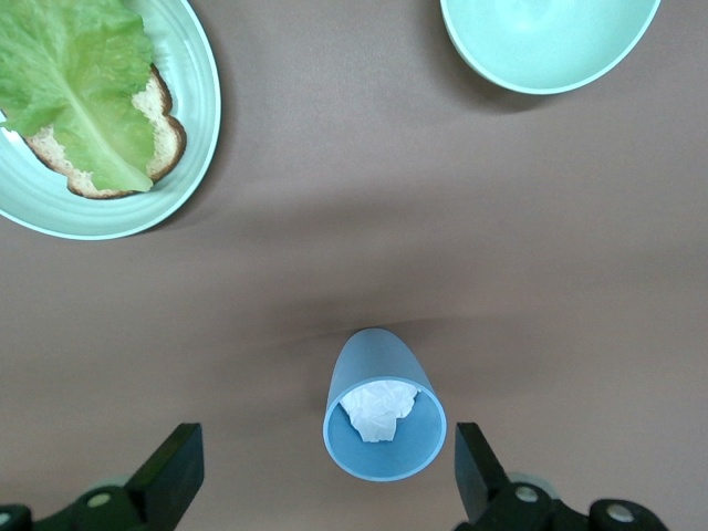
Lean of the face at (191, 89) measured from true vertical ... 77°
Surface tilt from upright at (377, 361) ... 6°
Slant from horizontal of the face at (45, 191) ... 13°
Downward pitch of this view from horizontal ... 74°
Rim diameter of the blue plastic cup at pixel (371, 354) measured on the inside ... 2.9 in
